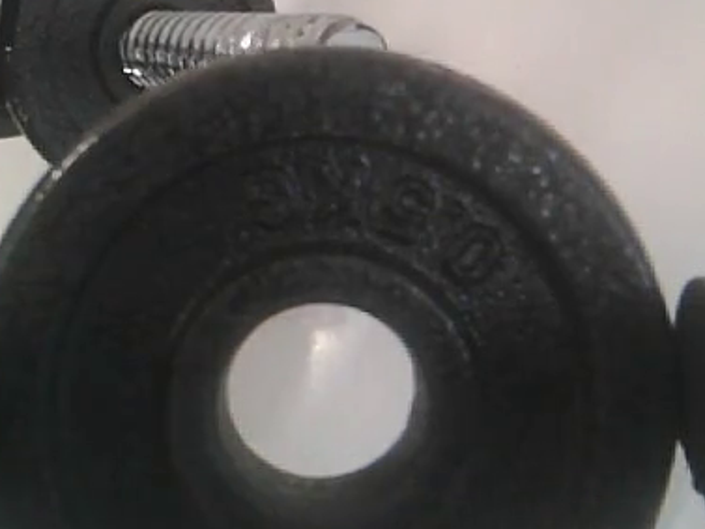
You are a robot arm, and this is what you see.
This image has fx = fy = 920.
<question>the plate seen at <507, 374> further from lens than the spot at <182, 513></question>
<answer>Yes.</answer>
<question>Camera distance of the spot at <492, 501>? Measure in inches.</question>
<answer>~4.0 inches.</answer>
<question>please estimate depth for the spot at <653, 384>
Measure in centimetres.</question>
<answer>~10.1 centimetres.</answer>
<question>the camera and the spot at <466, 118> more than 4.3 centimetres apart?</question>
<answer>Yes.</answer>
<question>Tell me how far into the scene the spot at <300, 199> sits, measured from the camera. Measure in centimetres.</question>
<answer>~9.6 centimetres.</answer>
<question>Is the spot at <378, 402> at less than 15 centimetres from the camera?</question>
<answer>No.</answer>
